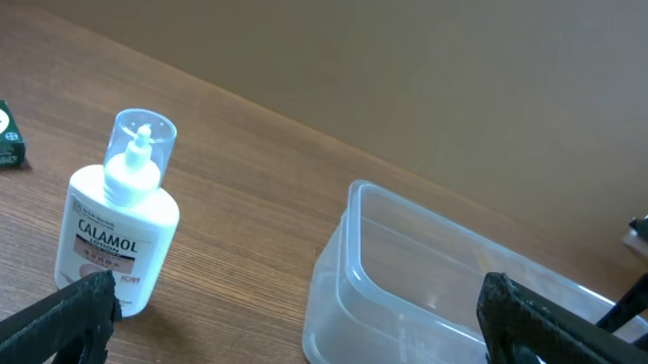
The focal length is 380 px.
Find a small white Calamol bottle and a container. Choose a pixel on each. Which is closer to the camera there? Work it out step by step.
Small white Calamol bottle: at (121, 213), depth ≈ 19.3 cm
Container: at (404, 265), depth ≈ 36.7 cm
Comparison: 19.3 < 36.7
Answer: small white Calamol bottle
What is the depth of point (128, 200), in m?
0.193
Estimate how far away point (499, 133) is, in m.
0.626
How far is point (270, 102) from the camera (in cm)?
61.4
